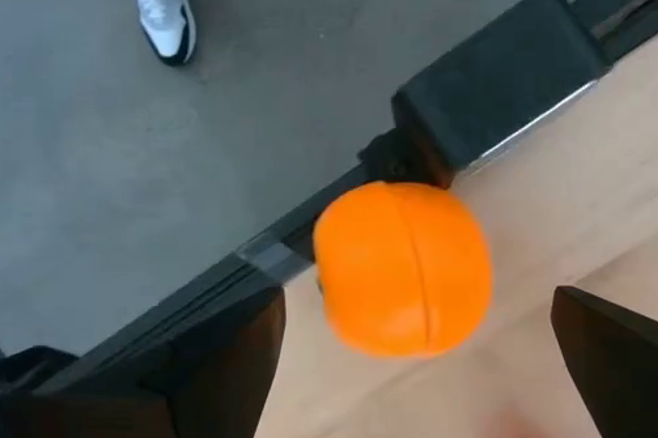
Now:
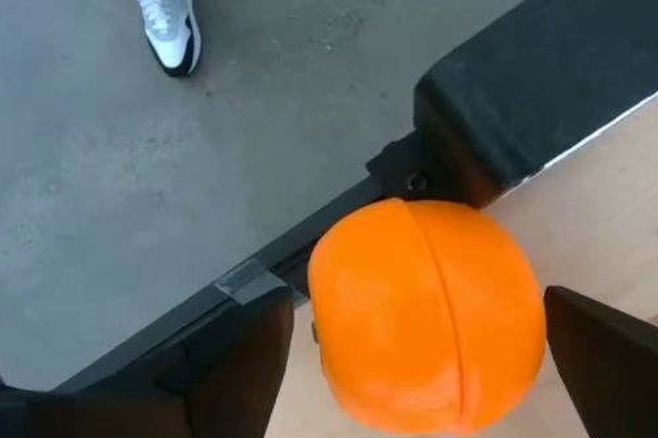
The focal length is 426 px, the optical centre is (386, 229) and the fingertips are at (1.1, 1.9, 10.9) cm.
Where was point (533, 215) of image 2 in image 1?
[490, 194]
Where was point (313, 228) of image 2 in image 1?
[315, 205]
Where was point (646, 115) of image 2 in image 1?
[577, 114]
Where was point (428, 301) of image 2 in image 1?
[403, 262]
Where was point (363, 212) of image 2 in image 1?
[354, 193]
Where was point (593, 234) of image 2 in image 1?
[538, 209]
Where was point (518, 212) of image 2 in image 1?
[478, 191]
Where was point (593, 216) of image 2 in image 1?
[538, 194]
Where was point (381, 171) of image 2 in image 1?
[369, 160]
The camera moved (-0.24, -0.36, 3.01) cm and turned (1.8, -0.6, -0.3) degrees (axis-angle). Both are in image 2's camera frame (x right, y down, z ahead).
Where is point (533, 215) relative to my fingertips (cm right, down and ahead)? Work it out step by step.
Match in image 1: (490, 194)
Lens distortion: small
With the camera's turn undone = (490, 194) rotated by (-1.8, 0.6, 0.3) degrees = (495, 208)
Shift in x = 495 - 533 = -38 px
Pixels from centre = 495 - 386 = 109 px
Depth = (focal length * move right - pixels from centre * move ahead) / shift = (426 * (-0.24) - 109 * 3.01) / (-38) = (-102.24 - 328.09) / (-38) = -430.33 / (-38) = 11.3 cm
Right of the camera = (x - centre x) * depth / focal length = (533 - 386) * 11.3 / 426 = 3.9 cm
Down from the camera = (y - centre y) * depth / focal length = (215 - 229) * 11.3 / 426 = -0.4 cm
Offset = (right, down, depth) - fingertips = (3.9, -0.4, 11.3) - (1.1, 1.9, 10.9) = (2.8, -2.3, 0.4) cm
If I closed now, would that point be between the fingertips? no
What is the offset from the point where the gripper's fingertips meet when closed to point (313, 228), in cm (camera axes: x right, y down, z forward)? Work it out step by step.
Match in image 1: (315, 205)
Lens distortion: small
With the camera's turn undone = (315, 205) rotated by (-1.8, 0.6, 0.3) degrees = (320, 218)
Shift in y = 218 - 228 = -10 px
Pixels from centre = 218 - 229 = -11 px
Depth = (focal length * move down - pixels from centre * move ahead) / shift = (426 * (-0.36) - (-11) * 3.01) / (-10) = (-153.36 - (-33.11)) / (-10) = -120.25 / (-10) = 12.0 cm
Right of the camera = (x - centre x) * depth / focal length = (313 - 386) * 12.0 / 426 = -2.1 cm
Down from the camera = (y - centre y) * depth / focal length = (228 - 229) * 12.0 / 426 = 0.0 cm
Offset = (right, down, depth) - fingertips = (-2.1, 0.0, 12.0) - (1.1, 1.9, 10.9) = (-3.2, -1.9, 1.1) cm
If I closed now, would that point be between the fingertips? no
